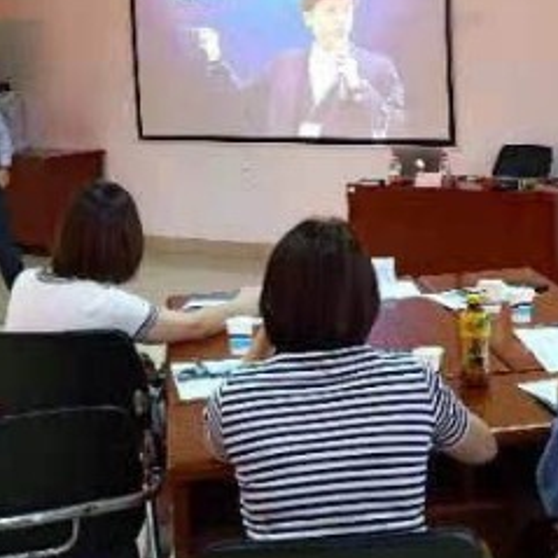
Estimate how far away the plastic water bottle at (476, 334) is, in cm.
267.2
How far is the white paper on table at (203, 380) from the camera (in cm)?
269.3
